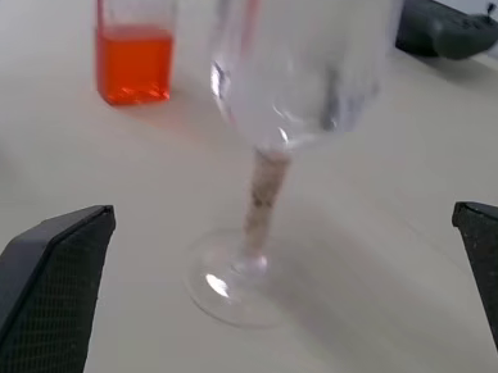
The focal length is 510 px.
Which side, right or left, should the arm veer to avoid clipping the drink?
right
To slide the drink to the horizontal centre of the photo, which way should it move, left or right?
right
